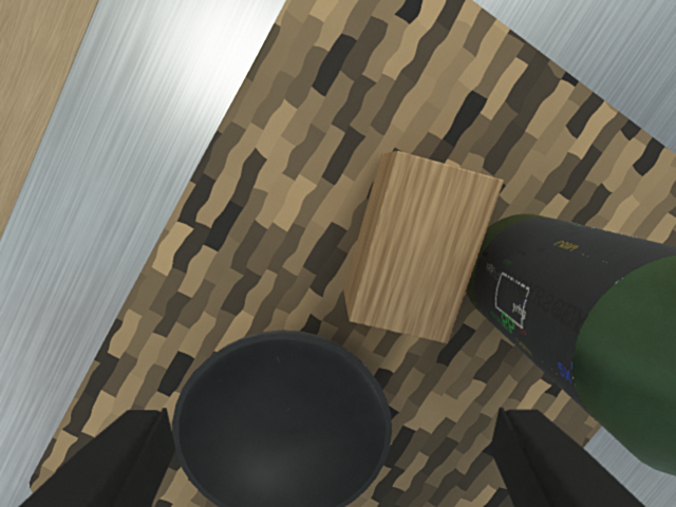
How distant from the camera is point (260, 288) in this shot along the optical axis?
20.6 cm

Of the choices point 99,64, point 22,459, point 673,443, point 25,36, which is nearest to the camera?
point 673,443

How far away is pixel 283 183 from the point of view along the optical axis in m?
0.19

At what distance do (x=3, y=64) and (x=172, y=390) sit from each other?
89.5 cm

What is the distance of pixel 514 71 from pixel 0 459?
34.7 centimetres

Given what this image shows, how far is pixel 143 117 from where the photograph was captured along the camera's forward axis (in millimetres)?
185

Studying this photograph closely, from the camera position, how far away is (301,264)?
0.20 meters

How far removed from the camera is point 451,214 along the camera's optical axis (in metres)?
0.16

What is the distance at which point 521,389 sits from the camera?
22.6 cm

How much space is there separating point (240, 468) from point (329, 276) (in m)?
0.12

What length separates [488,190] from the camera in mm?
156

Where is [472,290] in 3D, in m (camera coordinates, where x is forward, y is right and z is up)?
(0.198, 0.068, -0.019)

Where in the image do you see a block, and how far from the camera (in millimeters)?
(418, 245), 160 millimeters

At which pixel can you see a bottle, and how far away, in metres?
[589,321], 0.113 metres

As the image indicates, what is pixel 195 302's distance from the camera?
20.6 cm

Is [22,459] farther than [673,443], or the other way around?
[22,459]

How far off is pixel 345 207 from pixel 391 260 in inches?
1.93

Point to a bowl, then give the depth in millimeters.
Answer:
[282,424], 220 millimeters

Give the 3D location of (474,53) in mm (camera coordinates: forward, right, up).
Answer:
(184, 65, 95)

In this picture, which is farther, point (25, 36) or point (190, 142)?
point (25, 36)
